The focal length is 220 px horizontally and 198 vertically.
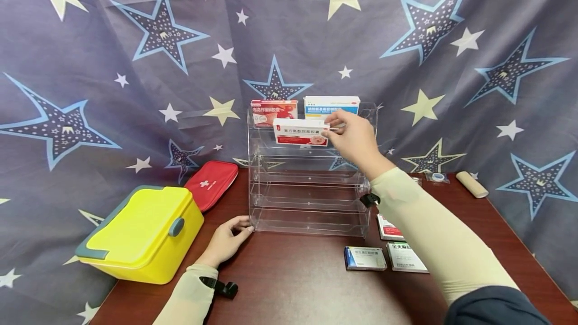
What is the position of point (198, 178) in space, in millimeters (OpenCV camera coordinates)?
(-344, 64, 782)

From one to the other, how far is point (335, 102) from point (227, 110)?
14.63 inches

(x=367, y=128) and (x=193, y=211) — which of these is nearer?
(x=367, y=128)

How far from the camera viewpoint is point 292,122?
1.649 ft

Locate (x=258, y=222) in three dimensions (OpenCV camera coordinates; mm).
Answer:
(-103, 190, 625)

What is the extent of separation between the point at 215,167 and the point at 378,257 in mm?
611

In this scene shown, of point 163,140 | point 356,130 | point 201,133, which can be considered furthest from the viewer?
point 201,133

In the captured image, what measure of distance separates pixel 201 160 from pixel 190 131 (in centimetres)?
15.3

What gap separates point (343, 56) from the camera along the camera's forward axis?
536mm

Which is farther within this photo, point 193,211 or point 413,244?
point 193,211

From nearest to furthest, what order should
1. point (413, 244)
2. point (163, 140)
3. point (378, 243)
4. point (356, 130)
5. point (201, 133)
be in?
point (413, 244), point (356, 130), point (378, 243), point (163, 140), point (201, 133)

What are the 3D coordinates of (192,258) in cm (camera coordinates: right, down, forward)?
(-26.6, 27.6, 56.7)

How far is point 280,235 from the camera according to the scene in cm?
60.8

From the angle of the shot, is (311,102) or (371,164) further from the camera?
(311,102)

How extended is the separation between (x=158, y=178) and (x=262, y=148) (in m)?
0.37

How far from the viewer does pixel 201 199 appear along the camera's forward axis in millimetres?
691

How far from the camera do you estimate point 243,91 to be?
65.2cm

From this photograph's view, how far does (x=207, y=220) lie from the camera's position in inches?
26.29

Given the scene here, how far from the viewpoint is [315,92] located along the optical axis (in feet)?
1.96

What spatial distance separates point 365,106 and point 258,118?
0.29 m

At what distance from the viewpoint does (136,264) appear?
1.416 ft

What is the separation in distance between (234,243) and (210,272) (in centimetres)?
8.4

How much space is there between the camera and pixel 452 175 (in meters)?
0.75
